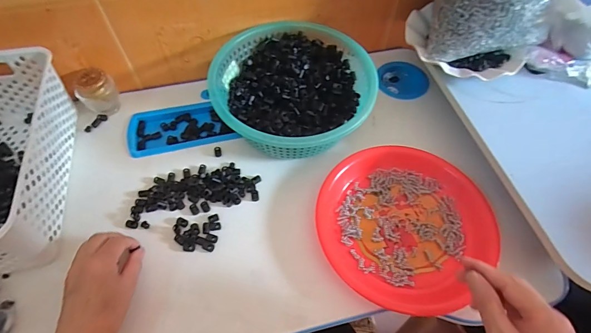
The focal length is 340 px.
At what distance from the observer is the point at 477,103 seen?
51.2 cm

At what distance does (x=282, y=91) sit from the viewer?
54.7 cm

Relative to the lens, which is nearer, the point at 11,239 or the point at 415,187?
the point at 11,239

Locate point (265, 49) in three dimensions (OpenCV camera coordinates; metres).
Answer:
(-0.051, -0.197, 0.574)

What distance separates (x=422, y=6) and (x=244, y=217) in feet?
1.58

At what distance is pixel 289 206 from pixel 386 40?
396mm

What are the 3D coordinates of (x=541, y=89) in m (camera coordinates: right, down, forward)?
(0.385, -0.121, 0.535)

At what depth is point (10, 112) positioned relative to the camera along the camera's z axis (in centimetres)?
57.7

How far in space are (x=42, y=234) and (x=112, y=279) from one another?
0.12 metres

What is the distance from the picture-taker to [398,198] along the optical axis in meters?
0.49

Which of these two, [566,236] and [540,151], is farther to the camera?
[540,151]

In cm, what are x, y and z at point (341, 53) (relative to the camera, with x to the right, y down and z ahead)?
(7.7, -18.8, 56.7)

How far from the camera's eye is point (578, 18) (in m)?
0.55

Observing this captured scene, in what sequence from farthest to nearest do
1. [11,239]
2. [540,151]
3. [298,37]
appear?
1. [298,37]
2. [540,151]
3. [11,239]

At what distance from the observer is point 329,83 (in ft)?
1.84

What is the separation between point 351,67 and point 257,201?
10.51 inches

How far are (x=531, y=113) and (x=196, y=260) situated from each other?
52.6 cm

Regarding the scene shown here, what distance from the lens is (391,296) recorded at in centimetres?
40.5

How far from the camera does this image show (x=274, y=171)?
519mm

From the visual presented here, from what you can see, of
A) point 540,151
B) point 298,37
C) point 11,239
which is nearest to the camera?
point 11,239

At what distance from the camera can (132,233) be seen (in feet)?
1.51

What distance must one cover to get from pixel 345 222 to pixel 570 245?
25.6 cm

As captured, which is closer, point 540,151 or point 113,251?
point 113,251
